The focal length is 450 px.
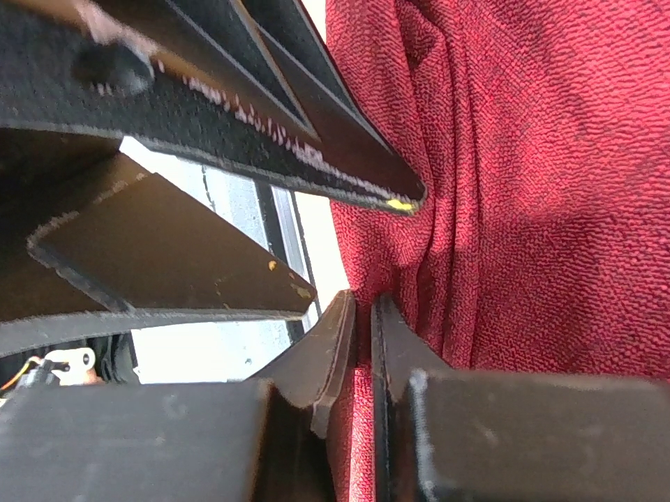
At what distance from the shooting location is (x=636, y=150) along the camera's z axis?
0.295 ft

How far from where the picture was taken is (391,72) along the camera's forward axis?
12.0 cm

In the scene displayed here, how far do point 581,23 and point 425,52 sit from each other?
0.134ft

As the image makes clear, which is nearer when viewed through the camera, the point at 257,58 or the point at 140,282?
the point at 257,58

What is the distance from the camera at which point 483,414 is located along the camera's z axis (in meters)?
0.032

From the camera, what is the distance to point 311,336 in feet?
0.338

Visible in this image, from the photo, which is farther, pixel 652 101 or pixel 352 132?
pixel 352 132

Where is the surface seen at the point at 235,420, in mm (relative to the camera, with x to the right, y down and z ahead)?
(-7, 12, 33)

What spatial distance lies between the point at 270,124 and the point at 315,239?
0.425ft

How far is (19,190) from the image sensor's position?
4.68 inches

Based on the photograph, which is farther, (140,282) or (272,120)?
(140,282)

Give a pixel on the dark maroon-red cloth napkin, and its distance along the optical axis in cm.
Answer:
[603, 209], 9.8 cm

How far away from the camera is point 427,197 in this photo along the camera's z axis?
0.128 metres

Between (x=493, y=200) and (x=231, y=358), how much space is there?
25.3 cm

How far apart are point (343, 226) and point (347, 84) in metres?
0.039

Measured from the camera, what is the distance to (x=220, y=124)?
0.079 meters

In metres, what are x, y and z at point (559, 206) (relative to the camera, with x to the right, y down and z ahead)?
(0.055, -0.011, 0.106)

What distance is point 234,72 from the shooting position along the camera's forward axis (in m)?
0.089
